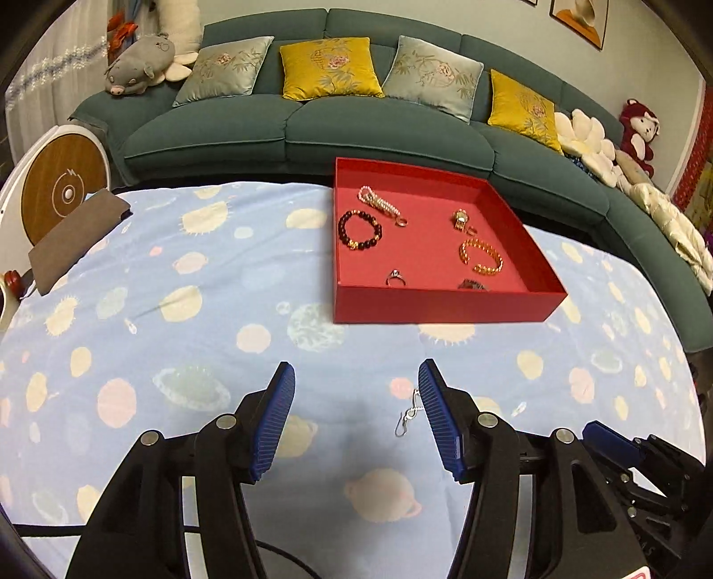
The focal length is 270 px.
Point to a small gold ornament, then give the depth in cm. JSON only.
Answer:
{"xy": [461, 219], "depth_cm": 35.1}

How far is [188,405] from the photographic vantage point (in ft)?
0.558

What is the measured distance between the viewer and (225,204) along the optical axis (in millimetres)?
326

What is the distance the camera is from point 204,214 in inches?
12.23

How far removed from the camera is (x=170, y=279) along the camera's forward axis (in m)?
0.242

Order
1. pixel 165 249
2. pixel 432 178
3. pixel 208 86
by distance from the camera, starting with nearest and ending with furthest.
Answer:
pixel 165 249
pixel 432 178
pixel 208 86

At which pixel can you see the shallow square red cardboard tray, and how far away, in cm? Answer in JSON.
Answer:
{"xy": [446, 307], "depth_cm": 22.7}

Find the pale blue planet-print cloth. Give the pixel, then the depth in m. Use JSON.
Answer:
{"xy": [178, 312], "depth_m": 0.220}

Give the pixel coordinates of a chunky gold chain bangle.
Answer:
(482, 257)

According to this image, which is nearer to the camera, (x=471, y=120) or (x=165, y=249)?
(x=165, y=249)

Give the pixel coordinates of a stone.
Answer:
(395,279)

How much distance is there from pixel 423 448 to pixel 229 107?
1.118 meters

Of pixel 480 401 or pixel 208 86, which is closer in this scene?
pixel 480 401

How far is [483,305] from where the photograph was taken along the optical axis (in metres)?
0.228

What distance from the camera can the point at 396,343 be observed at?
231mm

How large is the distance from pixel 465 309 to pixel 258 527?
23.7 cm

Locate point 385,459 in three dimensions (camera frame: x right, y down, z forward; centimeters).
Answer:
(1.9, 11.1, 16.8)

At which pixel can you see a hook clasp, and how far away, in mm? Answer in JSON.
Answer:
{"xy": [408, 417], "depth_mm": 190}

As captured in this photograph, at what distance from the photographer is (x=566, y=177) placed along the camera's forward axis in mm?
800

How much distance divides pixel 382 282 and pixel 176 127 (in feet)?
3.276

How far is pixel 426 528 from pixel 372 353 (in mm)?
145

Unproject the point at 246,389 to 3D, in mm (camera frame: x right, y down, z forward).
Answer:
(-84, 68, 188)

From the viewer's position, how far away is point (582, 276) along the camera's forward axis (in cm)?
34.1
